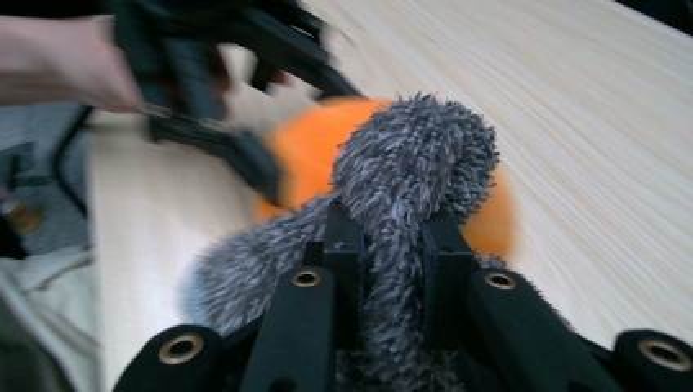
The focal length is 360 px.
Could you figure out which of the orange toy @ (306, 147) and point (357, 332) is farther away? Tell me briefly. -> Comparing point (357, 332) and the orange toy @ (306, 147), the more distant object is the orange toy @ (306, 147).
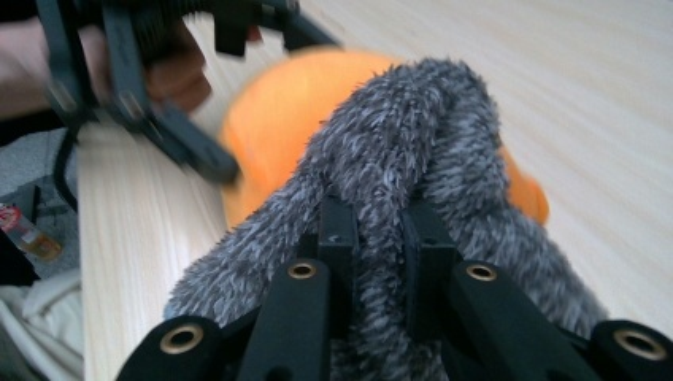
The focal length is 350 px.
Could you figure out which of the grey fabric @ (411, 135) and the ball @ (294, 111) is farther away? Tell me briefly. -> Comparing the ball @ (294, 111) and the grey fabric @ (411, 135), the more distant object is the ball.
